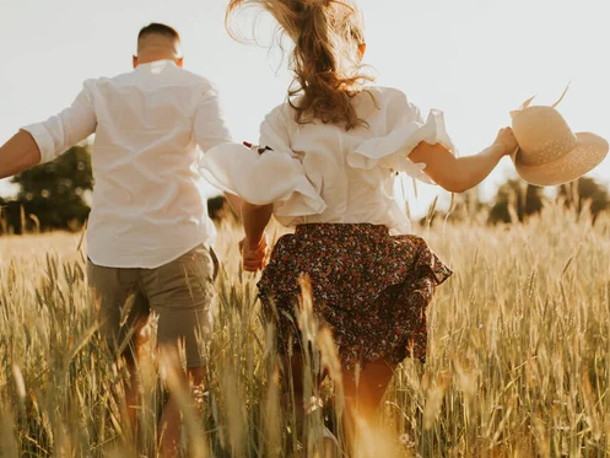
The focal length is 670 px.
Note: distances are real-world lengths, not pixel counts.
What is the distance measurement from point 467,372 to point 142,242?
3.66 ft

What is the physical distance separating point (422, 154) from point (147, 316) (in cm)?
112

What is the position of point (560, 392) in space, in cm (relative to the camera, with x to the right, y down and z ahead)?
(51, 32, 133)

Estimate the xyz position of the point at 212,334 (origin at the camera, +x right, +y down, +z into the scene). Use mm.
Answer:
(-262, 300, 1894)

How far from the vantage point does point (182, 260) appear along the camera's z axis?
2.13m

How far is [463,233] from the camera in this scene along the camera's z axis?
13.8ft

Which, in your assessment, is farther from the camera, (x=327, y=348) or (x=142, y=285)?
(x=142, y=285)

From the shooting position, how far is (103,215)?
7.14 ft

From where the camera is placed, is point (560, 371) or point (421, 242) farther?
point (421, 242)

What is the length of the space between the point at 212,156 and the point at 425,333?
2.60 feet

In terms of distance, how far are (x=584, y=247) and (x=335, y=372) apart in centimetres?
242

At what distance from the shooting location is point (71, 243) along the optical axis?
6.22 meters

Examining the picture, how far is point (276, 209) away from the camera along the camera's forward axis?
1.91 m

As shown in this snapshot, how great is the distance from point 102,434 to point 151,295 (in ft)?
2.08

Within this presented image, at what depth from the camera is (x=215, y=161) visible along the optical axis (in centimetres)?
192

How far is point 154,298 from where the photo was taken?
7.02ft

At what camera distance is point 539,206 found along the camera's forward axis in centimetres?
1770

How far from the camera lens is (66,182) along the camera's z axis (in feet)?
132

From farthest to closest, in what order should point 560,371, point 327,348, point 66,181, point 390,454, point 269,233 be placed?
point 66,181, point 269,233, point 560,371, point 327,348, point 390,454

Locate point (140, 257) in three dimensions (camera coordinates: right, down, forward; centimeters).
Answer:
(-53, 9, 213)

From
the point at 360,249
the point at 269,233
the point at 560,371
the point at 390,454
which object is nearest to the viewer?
the point at 390,454

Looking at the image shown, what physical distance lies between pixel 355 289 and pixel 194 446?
3.25 ft
